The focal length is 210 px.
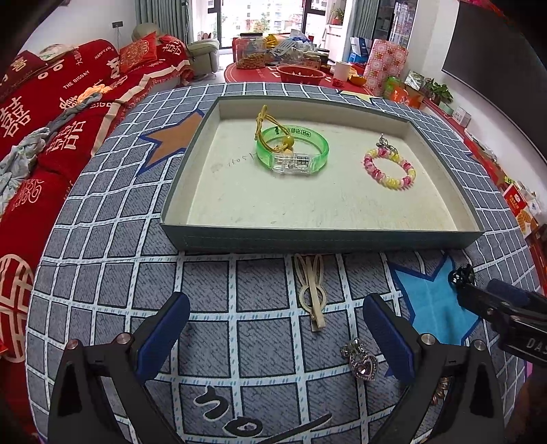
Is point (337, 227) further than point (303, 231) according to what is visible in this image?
Yes

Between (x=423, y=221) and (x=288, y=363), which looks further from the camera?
(x=423, y=221)

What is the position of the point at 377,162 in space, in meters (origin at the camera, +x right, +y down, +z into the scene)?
(0.119, -0.083, 0.216)

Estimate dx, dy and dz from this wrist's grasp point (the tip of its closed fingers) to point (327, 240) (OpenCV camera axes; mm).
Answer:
(33, -31, 3)

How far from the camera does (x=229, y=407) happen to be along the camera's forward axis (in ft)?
0.302

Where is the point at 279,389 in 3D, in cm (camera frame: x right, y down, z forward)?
(0.2, 9.3, 10.1)

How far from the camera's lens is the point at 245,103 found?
0.238 meters

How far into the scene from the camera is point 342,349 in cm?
11.5

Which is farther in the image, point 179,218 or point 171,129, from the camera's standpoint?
point 171,129

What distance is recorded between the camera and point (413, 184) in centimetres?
20.4

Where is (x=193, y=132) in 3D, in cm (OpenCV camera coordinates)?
(-10.8, -13.3, 23.8)

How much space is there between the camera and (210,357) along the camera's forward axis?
0.110 m

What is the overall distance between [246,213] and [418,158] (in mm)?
258

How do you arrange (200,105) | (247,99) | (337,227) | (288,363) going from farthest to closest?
(200,105), (247,99), (337,227), (288,363)

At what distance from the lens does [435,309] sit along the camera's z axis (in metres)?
0.130

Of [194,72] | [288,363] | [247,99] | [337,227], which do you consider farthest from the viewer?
[194,72]

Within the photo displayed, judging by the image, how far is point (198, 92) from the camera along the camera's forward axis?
1.087 feet

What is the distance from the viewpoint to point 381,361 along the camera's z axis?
0.362ft

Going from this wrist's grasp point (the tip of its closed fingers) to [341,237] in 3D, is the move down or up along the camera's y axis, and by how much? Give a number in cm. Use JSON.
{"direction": "up", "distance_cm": 3.2}

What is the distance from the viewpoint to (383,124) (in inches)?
10.02

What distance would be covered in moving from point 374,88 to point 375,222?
260.2cm

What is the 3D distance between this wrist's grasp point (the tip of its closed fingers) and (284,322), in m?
0.022

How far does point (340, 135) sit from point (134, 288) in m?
0.277

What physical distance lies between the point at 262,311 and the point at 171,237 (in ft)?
0.253

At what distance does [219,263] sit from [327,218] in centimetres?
9.1

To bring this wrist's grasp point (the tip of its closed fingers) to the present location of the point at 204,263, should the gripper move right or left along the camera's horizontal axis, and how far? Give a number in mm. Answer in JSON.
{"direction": "left", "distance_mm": 50}

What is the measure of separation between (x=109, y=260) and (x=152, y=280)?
0.171 feet
